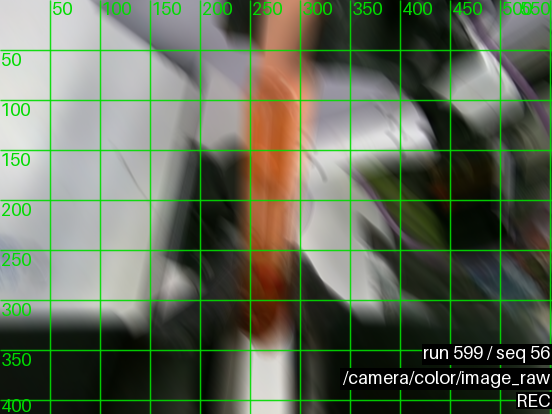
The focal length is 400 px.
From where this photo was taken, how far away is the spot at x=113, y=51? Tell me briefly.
Somewhere near 0.575 metres.
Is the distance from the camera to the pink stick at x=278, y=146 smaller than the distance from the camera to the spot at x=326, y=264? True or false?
True
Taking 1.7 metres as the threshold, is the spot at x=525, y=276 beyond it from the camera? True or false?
True
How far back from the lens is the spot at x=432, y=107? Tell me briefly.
I'd say 0.474 metres.
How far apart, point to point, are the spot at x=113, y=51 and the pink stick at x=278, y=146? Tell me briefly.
Somewhere around 0.572 metres.
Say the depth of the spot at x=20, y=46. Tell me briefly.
Approximately 0.470 metres.
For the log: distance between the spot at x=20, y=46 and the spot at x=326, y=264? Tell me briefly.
Looks like 0.564 metres.
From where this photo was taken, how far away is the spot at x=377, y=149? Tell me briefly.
Estimated at 0.478 metres.
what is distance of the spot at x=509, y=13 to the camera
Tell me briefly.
Around 0.606 metres.
